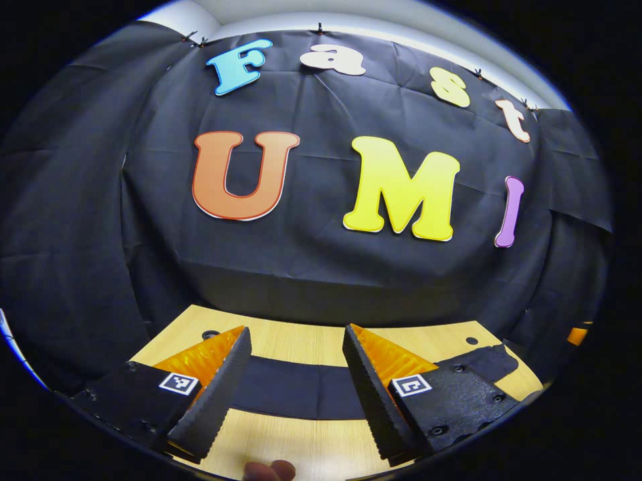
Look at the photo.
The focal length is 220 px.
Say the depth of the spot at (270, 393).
approximately 13.1 in

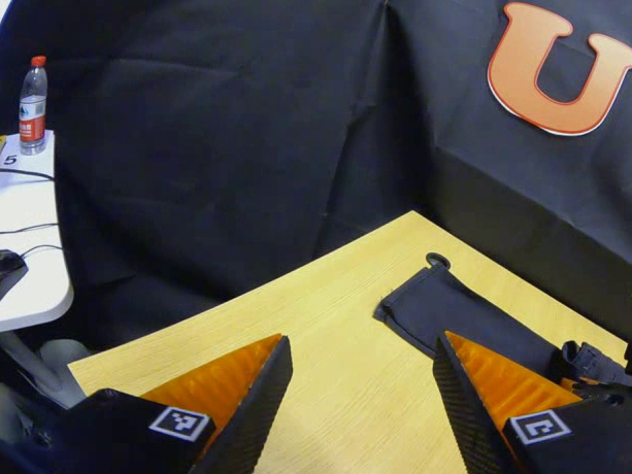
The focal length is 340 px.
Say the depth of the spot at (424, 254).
approximately 27.5 in

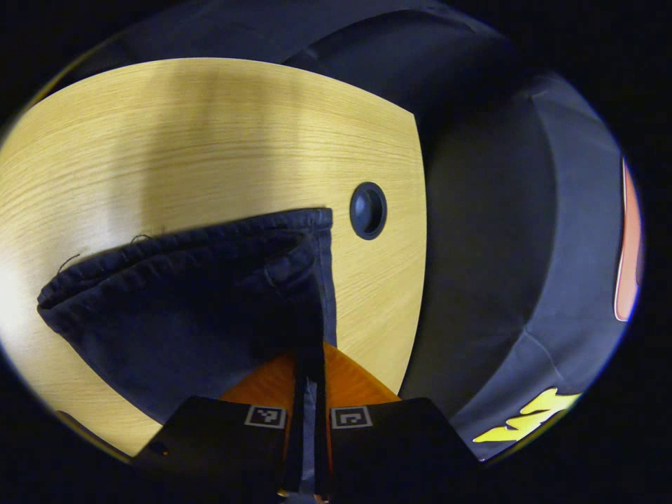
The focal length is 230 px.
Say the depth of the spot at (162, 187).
approximately 3.5 in

